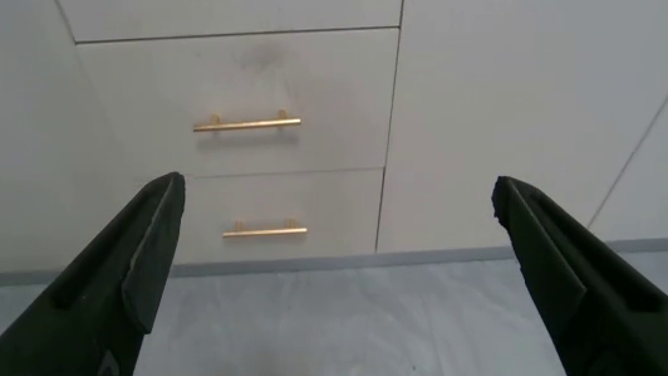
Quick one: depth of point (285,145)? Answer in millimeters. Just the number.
620
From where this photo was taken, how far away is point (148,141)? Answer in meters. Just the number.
0.59
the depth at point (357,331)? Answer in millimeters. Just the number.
799
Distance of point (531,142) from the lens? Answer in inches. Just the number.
26
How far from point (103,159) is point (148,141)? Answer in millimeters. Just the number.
84
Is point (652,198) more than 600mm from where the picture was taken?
yes
